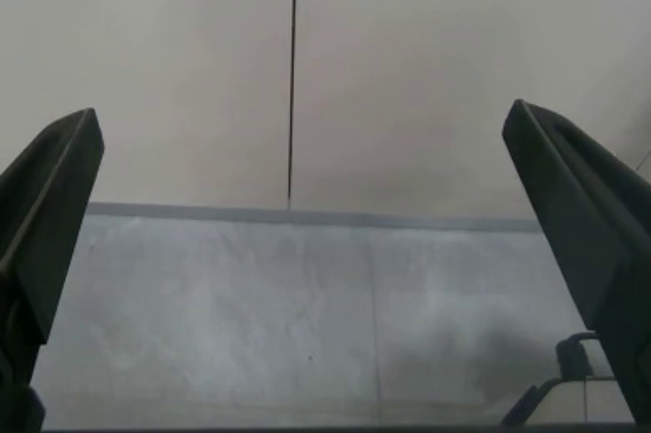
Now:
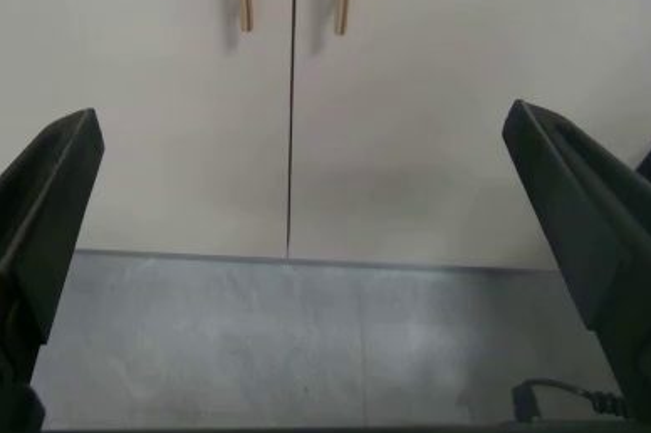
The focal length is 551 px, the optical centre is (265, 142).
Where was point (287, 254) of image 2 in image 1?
[289, 206]
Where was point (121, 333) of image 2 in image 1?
[101, 297]
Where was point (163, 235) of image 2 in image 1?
[147, 181]
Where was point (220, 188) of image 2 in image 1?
[210, 117]
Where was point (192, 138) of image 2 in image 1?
[175, 48]
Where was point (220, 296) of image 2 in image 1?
[213, 257]
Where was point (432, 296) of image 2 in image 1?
[450, 256]
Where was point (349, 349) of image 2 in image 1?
[359, 314]
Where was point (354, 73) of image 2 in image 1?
out of view
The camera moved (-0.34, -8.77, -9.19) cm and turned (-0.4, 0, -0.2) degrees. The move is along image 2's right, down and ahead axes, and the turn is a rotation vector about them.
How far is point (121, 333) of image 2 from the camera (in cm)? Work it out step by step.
Same point in image 1: (101, 297)
Lens distortion: small
Without the rotation = (101, 297) rotated by (0.4, 0, 0.2) degrees = (101, 292)
Disparity in y = 292 - 333 = -41 px
Pixels from centre = 292 - 142 = 150 px
Depth = (focal length * move down - pixels from centre * move ahead) / disparity = (551 * (-8.77) - 150 * (-9.19)) / (-41) = (-4832.27 - (-1378.5)) / (-41) = -3453.77 / (-41) = 84.2 cm
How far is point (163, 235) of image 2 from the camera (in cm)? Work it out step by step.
Same point in image 1: (147, 181)
Lens distortion: small
Without the rotation = (147, 181) rotated by (0.4, 0, 0.2) degrees = (147, 177)
Disparity in y = 177 - 235 = -58 px
Pixels from centre = 177 - 142 = 35 px
Depth = (focal length * move down - pixels from centre * move ahead) / disparity = (551 * (-8.77) - 35 * (-9.19)) / (-58) = (-4832.27 - (-321.65)) / (-58) = -4510.62 / (-58) = 77.8 cm
